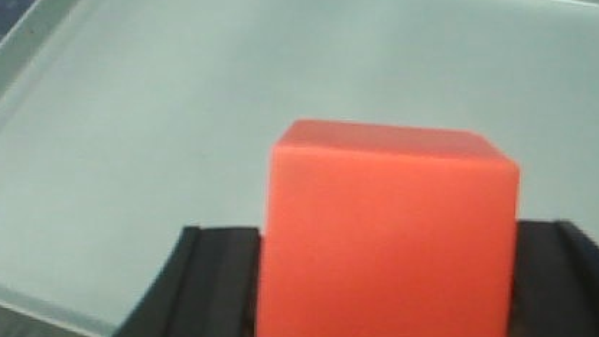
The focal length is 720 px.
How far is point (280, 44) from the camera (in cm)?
36.8
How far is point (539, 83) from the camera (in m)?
0.338
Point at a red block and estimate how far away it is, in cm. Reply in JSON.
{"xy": [388, 255], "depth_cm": 9.4}
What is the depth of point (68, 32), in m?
0.394
